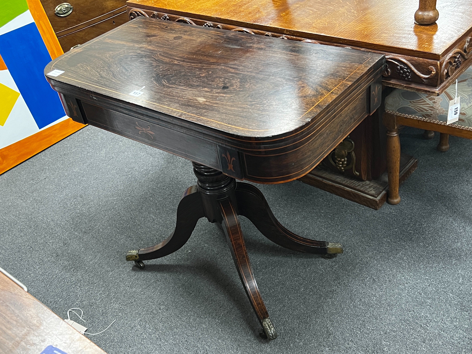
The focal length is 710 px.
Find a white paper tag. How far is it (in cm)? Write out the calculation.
Pixel: (453, 110)
Endpoints: (450, 123), (458, 96)
Size in the image = √((458 - 450)² + (123 - 96)²) = 28 px
Physical size ≈ 8.4 cm
Distance from the camera = focal length · physical size / size in the image = 710 · 8.4 / 28 = 213.0 cm
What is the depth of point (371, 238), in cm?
231.9
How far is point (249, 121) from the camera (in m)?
1.710
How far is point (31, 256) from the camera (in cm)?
248.0
